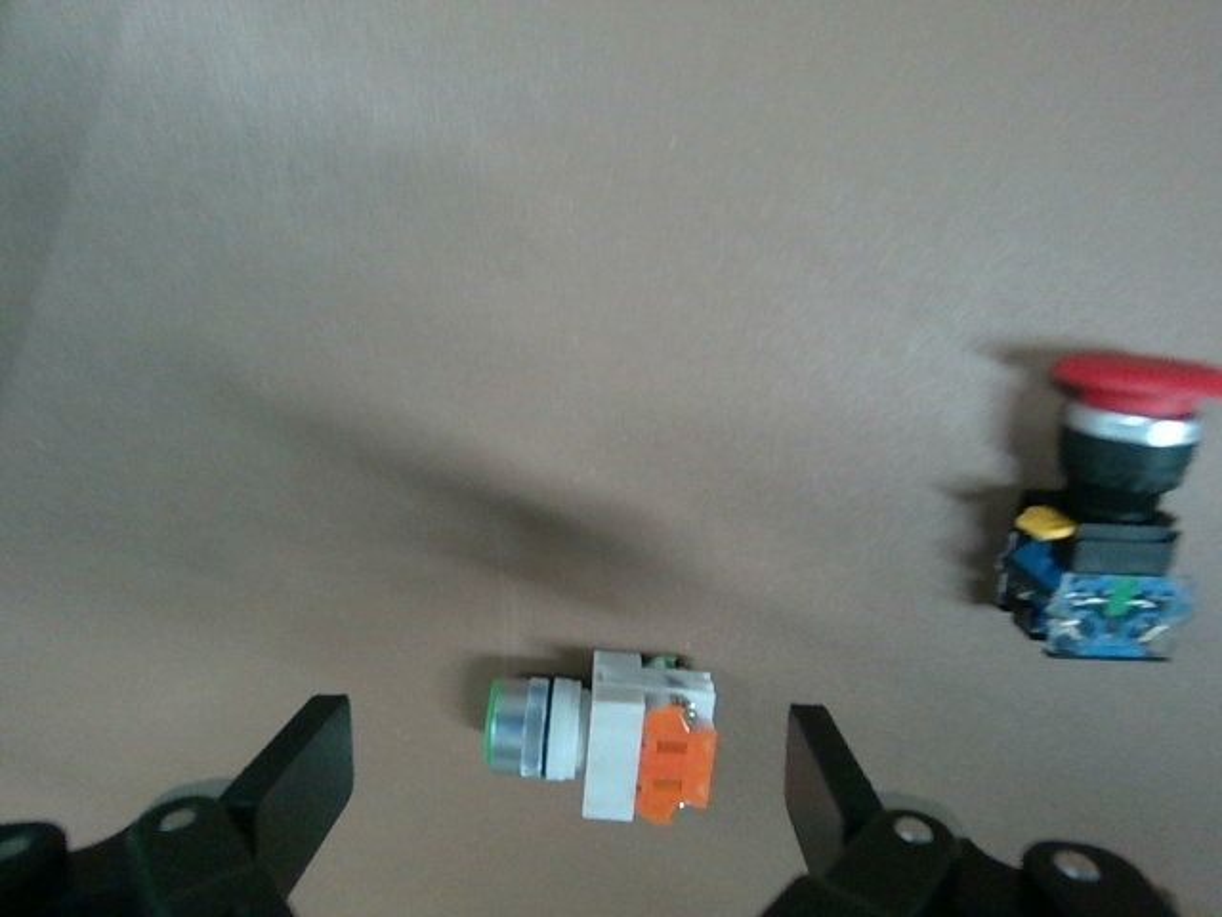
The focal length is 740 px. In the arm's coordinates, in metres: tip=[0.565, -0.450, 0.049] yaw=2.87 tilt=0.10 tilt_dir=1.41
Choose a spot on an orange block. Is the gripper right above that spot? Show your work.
Orange block: at (676, 763)
Where the gripper would land: (580, 640)
Offset right in the picture ≈ 0.026 m
Offset up in the picture ≈ -0.023 m
Picture right, in the arm's axes = (cos(yaw), sin(yaw)) = (cos(2.87), sin(2.87)) = (-0.963, 0.268)
Picture up, in the arm's axes = (-sin(yaw), cos(yaw)) = (-0.268, -0.963)
Move = offset right × picture right + offset up × picture up = 0.026 × (-0.963, 0.268) + (-0.023) × (-0.268, -0.963) = (-0.019, 0.029) m
Target = tip + move = (0.565, -0.450) + (-0.019, 0.029) = (0.546, -0.421) m
Length of the move = √((-0.019)² + 0.029²) = 0.035 m
Lined up (within 0.02 m)? 0.035 ≥ 0.02, so no
